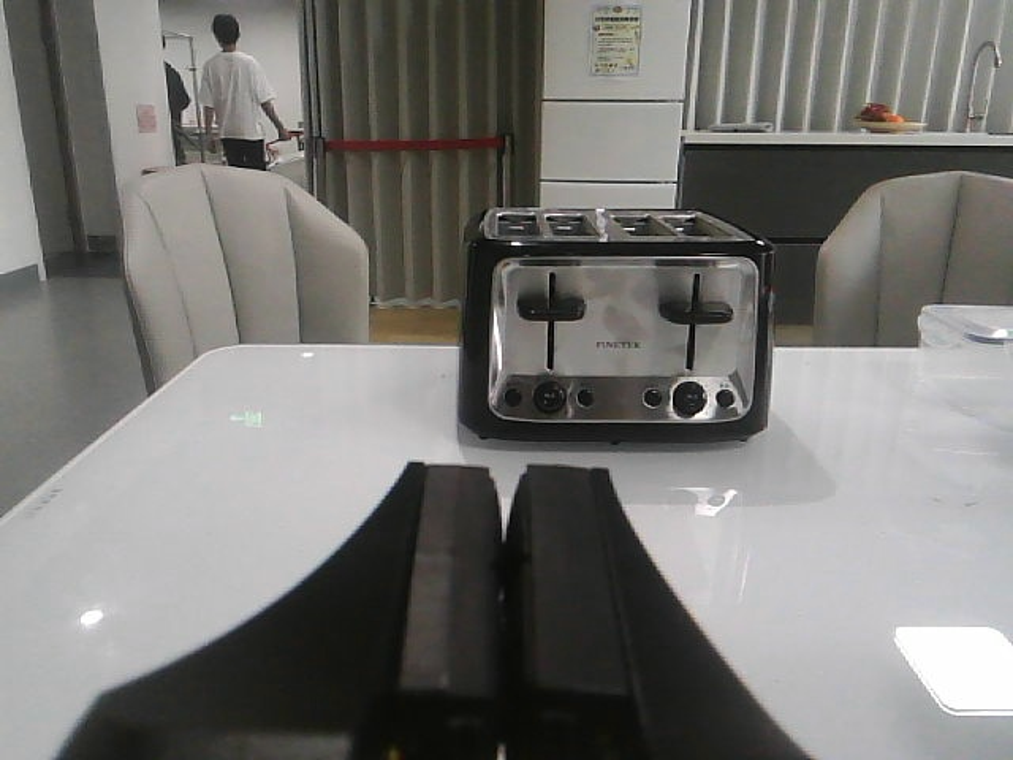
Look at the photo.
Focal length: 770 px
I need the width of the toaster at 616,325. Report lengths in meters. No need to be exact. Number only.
0.25
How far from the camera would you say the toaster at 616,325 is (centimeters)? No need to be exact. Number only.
63
